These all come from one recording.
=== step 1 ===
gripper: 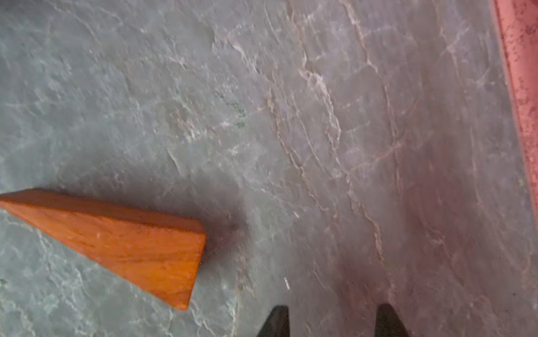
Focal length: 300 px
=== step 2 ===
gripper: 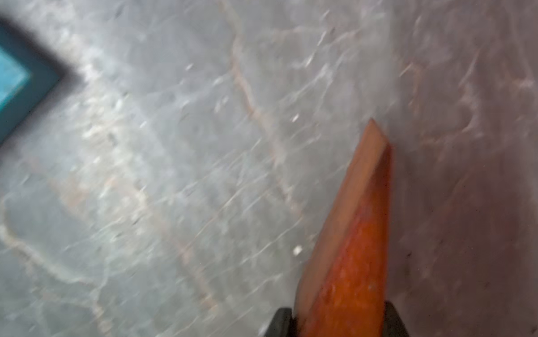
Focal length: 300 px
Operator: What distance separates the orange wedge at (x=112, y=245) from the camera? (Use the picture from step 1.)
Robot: roughly 4.3 inches
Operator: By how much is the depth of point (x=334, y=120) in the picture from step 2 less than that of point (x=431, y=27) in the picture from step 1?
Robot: 2.4 inches
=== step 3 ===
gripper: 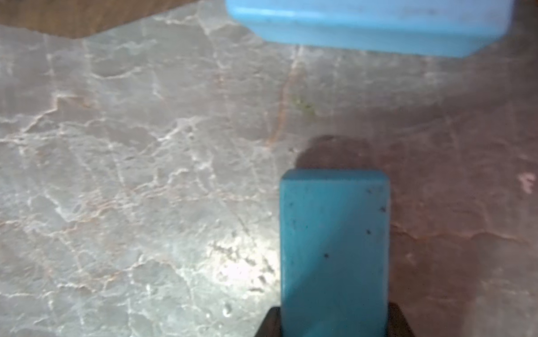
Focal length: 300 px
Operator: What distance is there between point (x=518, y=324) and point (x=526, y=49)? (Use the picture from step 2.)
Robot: roughly 5.3 inches
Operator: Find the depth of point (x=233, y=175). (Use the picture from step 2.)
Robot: roughly 5.0 inches
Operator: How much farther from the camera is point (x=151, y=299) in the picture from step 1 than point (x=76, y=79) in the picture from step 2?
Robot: 0.8 inches
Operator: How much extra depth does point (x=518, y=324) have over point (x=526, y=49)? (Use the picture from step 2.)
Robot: roughly 1.1 inches
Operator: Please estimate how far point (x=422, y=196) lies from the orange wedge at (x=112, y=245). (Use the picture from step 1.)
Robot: roughly 6.5 inches
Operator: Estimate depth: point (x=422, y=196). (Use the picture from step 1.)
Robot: roughly 7.1 inches
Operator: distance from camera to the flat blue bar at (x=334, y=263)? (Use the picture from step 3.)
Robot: roughly 3.1 inches
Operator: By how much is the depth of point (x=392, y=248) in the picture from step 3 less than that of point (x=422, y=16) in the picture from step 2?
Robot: 0.9 inches
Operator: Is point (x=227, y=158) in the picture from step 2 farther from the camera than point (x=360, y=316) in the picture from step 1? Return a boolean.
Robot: false
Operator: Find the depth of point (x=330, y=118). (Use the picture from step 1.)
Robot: roughly 6.4 inches
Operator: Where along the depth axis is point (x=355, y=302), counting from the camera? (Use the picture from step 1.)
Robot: roughly 6.6 inches
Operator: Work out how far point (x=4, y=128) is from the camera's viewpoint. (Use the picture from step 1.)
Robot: roughly 5.0 inches
